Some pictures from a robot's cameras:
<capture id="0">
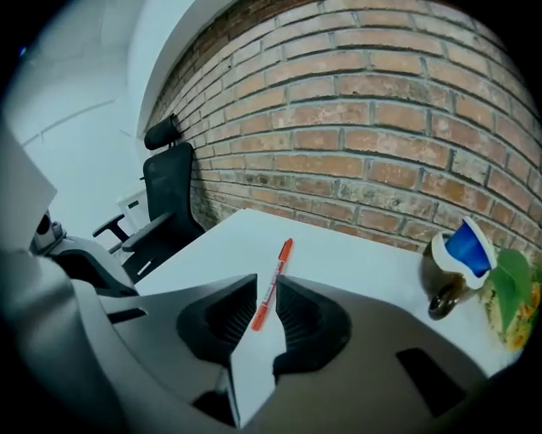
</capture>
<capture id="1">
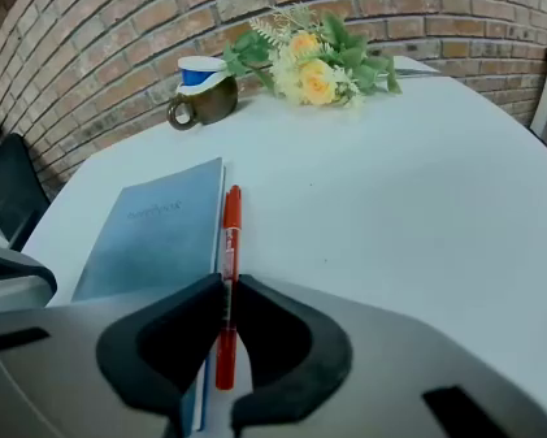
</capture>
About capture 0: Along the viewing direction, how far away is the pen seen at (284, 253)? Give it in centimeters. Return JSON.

{"estimate_cm": 19.3}

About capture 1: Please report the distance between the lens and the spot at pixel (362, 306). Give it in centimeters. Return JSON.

{"estimate_cm": 11.6}

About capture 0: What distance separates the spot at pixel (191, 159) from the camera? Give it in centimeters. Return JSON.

{"estimate_cm": 60.2}

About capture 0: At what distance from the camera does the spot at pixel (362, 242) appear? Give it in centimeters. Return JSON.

{"estimate_cm": 19.1}

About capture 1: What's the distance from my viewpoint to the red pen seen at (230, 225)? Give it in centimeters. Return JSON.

{"estimate_cm": 14.4}

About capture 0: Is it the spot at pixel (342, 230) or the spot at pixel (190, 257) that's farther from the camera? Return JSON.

{"estimate": "spot at pixel (342, 230)"}

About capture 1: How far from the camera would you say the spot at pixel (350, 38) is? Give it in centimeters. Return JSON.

{"estimate_cm": 16.4}

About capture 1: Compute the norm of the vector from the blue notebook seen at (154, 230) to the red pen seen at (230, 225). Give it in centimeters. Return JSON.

{"estimate_cm": 7.8}

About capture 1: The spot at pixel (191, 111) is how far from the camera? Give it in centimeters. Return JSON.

{"estimate_cm": 24.4}

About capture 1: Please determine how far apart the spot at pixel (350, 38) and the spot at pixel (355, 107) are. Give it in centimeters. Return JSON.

{"estimate_cm": 8.1}

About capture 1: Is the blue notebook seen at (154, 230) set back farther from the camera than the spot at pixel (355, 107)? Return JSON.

{"estimate": false}

